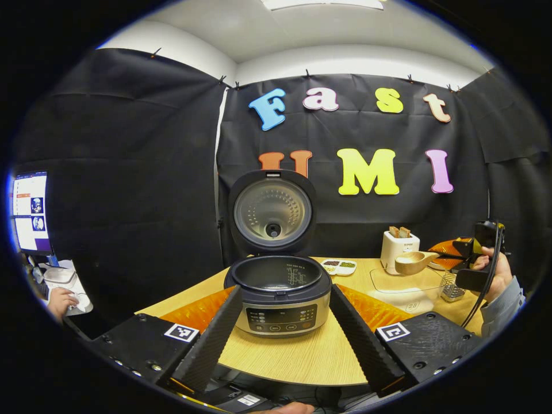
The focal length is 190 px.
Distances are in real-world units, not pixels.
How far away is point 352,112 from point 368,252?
918 millimetres

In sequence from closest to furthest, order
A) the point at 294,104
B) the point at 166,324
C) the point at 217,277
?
the point at 166,324 < the point at 217,277 < the point at 294,104

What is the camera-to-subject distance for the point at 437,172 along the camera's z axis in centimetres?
70.4

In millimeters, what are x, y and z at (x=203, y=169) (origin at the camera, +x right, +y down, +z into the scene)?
(-446, -261, 1047)

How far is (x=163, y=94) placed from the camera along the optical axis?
2.281ft

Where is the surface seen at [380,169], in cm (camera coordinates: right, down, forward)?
(55.6, -23.0, 85.5)

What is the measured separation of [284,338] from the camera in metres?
0.29

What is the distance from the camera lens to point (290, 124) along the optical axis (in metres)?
1.01

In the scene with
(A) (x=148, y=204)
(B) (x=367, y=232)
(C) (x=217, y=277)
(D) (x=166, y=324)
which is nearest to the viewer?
(D) (x=166, y=324)

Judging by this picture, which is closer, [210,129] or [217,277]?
[217,277]

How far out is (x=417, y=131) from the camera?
0.75 metres

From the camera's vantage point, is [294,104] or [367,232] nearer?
[367,232]

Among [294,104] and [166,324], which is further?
[294,104]

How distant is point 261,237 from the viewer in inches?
18.80

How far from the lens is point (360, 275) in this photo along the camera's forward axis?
1.941 ft

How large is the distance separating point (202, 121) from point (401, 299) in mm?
1358

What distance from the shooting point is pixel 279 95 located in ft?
3.39

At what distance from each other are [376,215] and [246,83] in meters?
1.43

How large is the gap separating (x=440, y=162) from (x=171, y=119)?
5.052 ft

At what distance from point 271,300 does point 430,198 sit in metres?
0.98

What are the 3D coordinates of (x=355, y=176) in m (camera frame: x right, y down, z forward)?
(0.421, -0.188, 0.900)

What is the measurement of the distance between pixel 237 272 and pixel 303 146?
0.86 metres

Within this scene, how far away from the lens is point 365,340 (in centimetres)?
6.2
